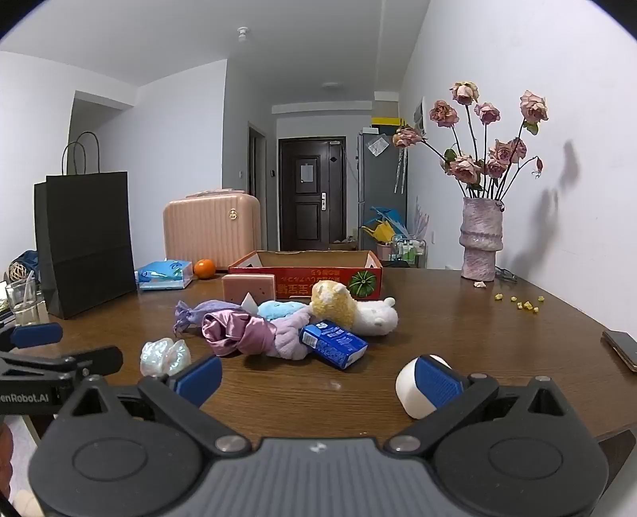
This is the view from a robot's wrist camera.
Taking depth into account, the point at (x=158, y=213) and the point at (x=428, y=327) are 3.38 m apart.
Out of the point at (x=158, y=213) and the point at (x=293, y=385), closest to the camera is the point at (x=293, y=385).
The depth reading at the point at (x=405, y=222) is 3.17 m.
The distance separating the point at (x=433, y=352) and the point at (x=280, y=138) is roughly 5.09 m.
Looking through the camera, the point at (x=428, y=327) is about 0.48 m away.
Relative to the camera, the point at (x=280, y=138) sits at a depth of 4.65 m.
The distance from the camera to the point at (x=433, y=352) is 0.39 m.
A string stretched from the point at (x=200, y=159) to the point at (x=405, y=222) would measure 2.35 m.
